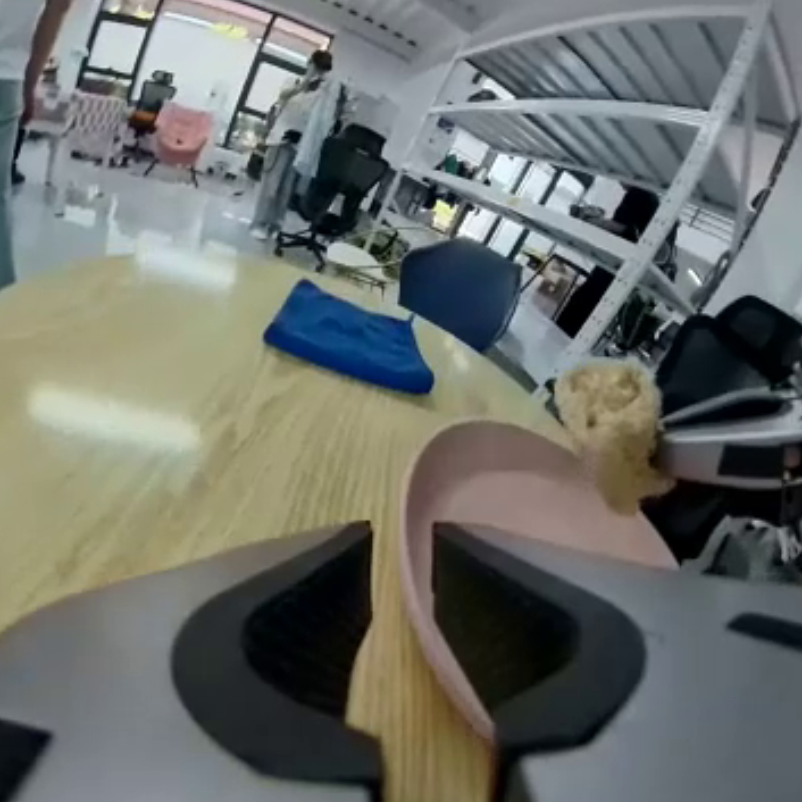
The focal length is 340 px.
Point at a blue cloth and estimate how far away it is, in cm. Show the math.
Location: (316, 326)
Edge pixels: (280, 310), (428, 368)
Apparent size = sqrt((428 - 280)**2 + (368 - 310)**2) = 159 px
Actual size ~ 15.4 cm
Distance = focal length * actual size / apparent size = 340 * 15.4 / 159 = 32.9 cm
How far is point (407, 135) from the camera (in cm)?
475.2
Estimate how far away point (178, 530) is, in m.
0.133
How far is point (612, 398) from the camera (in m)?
0.161
